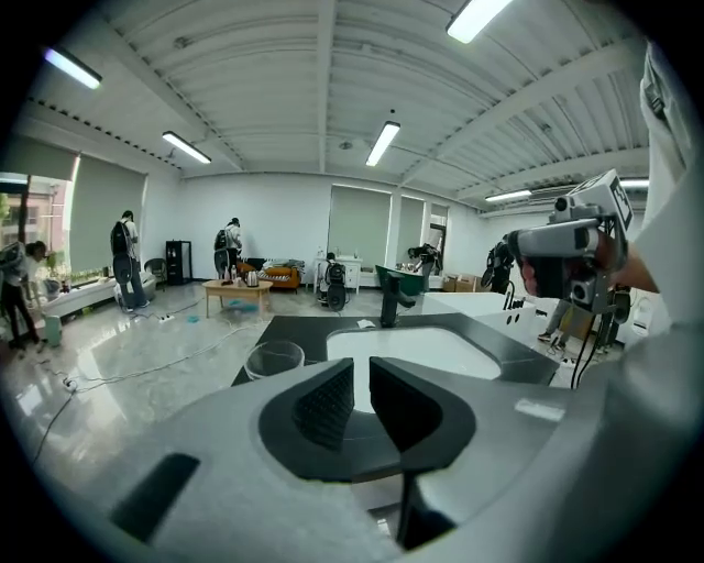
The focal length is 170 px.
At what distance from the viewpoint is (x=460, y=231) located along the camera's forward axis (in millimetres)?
4597

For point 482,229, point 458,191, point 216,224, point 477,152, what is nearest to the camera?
point 477,152

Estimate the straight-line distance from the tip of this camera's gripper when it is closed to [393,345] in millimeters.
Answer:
388

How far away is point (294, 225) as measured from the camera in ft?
12.39

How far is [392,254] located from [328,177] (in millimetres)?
2607

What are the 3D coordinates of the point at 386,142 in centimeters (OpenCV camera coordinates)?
(44.0, -197.7, 195.1)

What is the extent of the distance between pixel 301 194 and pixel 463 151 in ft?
11.61

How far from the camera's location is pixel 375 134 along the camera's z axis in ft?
7.22

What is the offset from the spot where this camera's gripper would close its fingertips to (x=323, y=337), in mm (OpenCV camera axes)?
(-102, 114, 360)

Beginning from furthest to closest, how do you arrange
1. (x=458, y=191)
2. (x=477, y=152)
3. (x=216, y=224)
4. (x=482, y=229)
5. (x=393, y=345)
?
(x=482, y=229)
(x=458, y=191)
(x=216, y=224)
(x=477, y=152)
(x=393, y=345)

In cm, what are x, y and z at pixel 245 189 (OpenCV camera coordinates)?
(-266.3, -220.7, 330.3)

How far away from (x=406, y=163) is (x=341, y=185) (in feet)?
5.38

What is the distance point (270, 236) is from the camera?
3.69 metres

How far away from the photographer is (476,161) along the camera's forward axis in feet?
7.72

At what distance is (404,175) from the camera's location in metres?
3.58

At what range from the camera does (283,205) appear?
3610mm

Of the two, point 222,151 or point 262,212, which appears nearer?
point 222,151

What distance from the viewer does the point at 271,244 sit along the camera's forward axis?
373.5 centimetres

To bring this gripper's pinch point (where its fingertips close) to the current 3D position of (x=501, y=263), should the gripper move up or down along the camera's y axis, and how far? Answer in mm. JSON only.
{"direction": "up", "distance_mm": 406}

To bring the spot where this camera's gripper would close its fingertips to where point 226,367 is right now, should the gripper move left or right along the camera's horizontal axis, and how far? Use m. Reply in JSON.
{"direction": "left", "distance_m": 1.126}

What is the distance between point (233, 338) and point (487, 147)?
4583mm

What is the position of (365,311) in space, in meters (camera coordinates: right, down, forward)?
(0.173, 0.543, 2.837)

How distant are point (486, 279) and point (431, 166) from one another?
2.71 m

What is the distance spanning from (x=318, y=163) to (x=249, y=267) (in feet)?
9.40

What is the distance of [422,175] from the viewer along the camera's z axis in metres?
3.47

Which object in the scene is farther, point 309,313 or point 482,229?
point 482,229

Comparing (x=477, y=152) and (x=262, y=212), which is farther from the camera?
(x=262, y=212)
